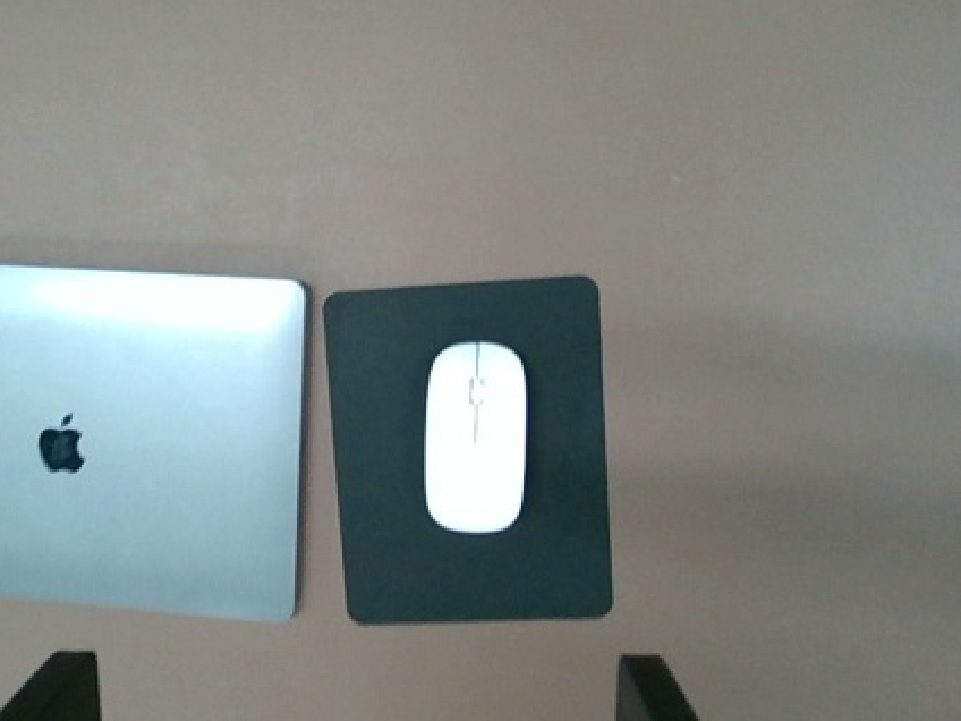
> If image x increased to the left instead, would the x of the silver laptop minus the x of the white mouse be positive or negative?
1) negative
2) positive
2)
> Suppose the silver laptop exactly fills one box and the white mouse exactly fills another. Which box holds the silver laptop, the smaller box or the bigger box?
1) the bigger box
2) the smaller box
1)
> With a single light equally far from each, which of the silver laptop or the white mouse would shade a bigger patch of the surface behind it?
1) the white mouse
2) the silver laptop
2)
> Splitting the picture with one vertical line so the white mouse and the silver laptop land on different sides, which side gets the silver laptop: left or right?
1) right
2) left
2)
